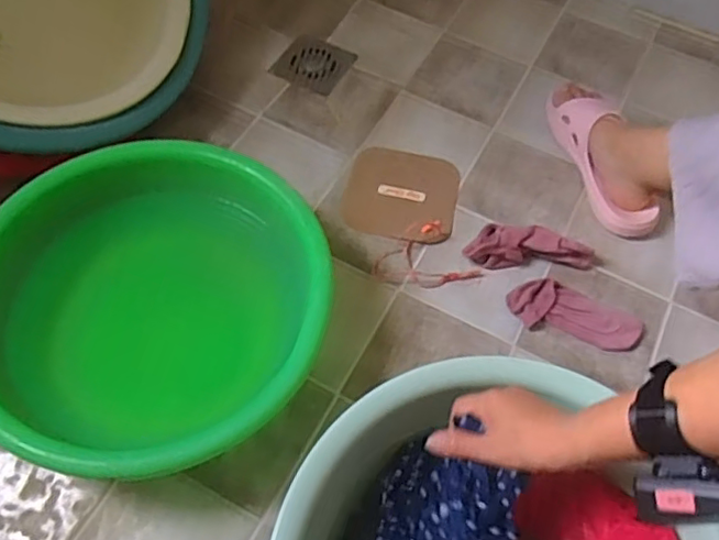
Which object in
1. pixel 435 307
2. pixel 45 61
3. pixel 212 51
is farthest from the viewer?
pixel 212 51

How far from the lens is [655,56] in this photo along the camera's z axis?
0.97 meters

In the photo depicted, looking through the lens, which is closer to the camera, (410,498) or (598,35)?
(410,498)

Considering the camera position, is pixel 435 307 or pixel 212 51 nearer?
pixel 435 307

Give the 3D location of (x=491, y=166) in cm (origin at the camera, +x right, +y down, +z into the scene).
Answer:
(18.4, -14.4, 88.5)

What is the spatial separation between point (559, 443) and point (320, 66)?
695mm

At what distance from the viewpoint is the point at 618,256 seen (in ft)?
2.68

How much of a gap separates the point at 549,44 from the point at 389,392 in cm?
67.8

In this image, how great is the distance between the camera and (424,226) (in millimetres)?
805

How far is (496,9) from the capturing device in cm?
103.3

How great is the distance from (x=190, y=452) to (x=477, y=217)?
0.46 m

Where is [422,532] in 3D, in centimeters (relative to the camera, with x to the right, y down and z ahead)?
(5.0, 20.7, 50.8)

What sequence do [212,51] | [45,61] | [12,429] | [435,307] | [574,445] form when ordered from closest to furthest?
[574,445] < [12,429] < [435,307] < [45,61] < [212,51]

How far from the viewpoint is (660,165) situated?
0.75 metres

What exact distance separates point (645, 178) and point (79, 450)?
2.237 ft

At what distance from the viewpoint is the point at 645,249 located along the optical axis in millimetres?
820

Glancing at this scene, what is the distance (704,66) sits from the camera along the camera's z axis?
38.63 inches

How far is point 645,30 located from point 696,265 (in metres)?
0.56

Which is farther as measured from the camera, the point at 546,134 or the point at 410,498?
the point at 546,134

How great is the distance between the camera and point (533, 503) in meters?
0.59

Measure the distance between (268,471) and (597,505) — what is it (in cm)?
32.7

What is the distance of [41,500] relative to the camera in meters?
0.67

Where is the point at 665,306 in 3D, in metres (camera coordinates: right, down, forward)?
(0.378, 0.045, 0.780)
